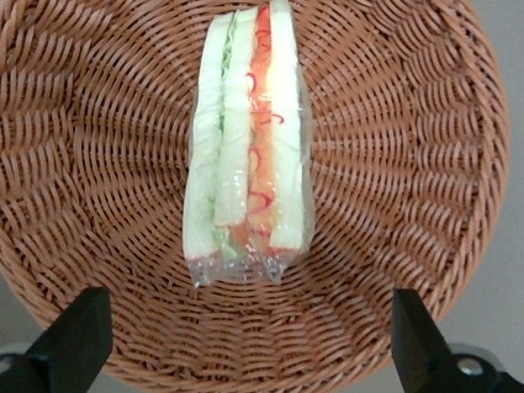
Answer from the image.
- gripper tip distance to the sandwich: 7 cm
